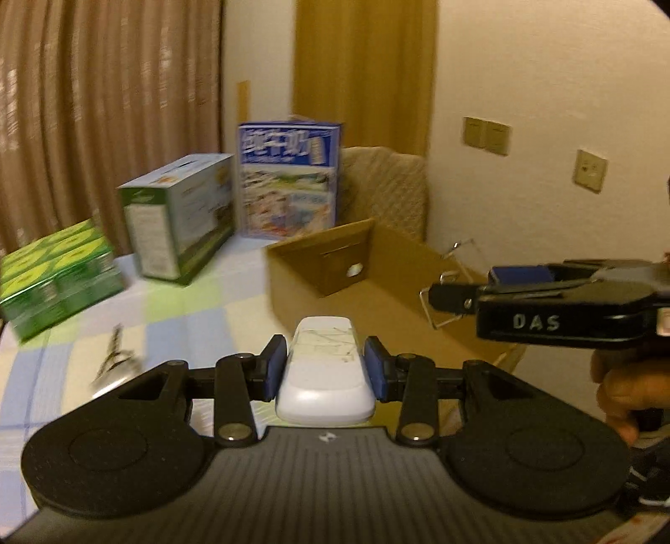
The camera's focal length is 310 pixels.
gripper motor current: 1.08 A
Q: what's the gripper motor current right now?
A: the gripper motor current is 1.08 A.
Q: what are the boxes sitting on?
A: they're on a table covered with a pastel checked cloth.
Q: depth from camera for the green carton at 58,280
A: It's 16.0 inches away.
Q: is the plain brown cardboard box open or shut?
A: the brown cardboard box is open at the top.
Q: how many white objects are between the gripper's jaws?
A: just one
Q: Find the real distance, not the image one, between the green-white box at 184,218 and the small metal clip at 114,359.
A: Close to 11.2 inches.
